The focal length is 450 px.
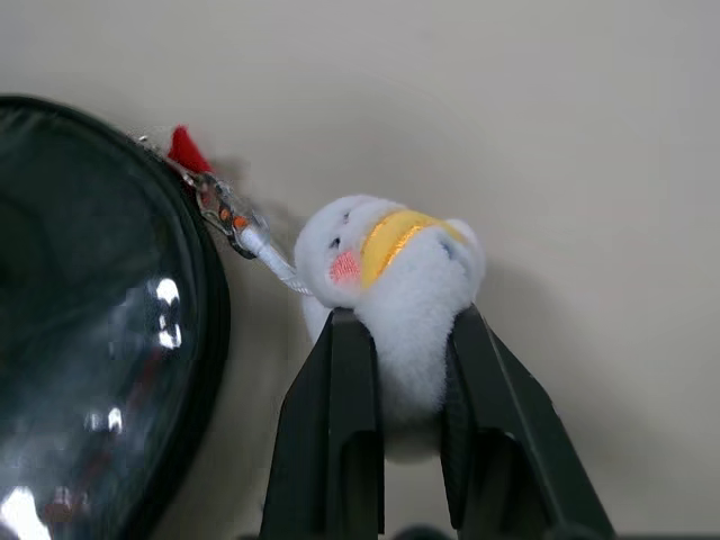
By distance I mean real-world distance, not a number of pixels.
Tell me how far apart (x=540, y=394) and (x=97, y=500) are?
4.73 inches

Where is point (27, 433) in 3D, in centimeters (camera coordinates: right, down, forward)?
(-9.5, 4.8, 12.8)

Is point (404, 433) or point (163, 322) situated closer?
point (404, 433)

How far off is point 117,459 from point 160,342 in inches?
1.32

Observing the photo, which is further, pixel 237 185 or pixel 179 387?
pixel 237 185

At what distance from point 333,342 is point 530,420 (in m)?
0.031

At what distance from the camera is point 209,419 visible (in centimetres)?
13.4

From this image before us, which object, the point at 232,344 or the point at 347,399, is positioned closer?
the point at 347,399

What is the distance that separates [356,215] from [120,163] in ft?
0.341

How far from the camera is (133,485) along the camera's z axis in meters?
0.120

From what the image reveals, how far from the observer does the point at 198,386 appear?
0.425 feet

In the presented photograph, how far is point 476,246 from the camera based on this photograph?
89 millimetres

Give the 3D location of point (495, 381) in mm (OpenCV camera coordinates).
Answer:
(20, 16, 64)

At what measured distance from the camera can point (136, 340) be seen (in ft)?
0.441

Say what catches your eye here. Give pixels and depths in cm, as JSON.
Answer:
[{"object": "small white plush charm", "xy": [395, 264], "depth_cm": 8.0}]

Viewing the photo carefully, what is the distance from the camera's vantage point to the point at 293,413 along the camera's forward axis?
0.064 metres

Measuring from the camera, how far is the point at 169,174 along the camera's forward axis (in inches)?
6.12

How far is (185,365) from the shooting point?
0.130 metres
